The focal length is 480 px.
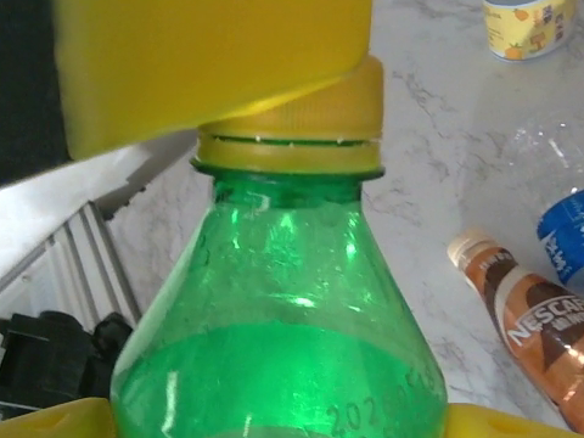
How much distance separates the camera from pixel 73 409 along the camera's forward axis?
82mm

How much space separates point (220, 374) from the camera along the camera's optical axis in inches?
2.83

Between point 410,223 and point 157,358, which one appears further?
point 410,223

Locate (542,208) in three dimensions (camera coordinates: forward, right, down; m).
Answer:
(0.377, 0.193, -0.008)

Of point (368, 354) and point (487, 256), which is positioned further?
point (487, 256)

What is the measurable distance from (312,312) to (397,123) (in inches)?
17.33

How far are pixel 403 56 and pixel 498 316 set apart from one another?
12.92 inches

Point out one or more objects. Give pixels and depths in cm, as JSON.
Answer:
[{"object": "green bottle", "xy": [281, 310], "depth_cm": 7.3}]

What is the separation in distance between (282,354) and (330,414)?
0.012m

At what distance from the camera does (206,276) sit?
76 millimetres

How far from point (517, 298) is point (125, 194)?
0.536 meters

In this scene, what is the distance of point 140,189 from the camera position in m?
0.659

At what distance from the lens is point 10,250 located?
64.8cm

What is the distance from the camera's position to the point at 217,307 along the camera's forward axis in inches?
2.93

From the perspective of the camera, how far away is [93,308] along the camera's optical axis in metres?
0.548

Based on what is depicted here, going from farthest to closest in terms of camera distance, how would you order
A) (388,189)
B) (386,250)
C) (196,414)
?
(388,189), (386,250), (196,414)

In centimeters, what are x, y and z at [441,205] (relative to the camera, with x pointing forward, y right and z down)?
(41.8, 12.8, -1.2)

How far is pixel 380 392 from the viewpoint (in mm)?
75
